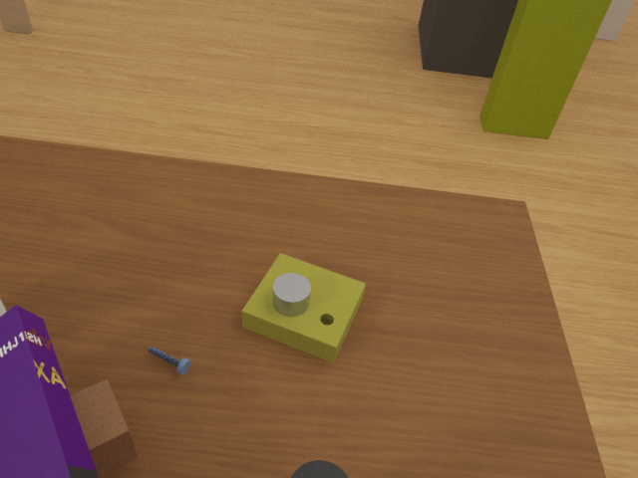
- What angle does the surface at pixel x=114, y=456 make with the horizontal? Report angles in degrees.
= 90
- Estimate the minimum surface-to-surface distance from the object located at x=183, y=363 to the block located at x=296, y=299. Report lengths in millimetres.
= 52
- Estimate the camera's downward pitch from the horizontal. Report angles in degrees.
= 44
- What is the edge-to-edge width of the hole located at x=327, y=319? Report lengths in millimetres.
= 11
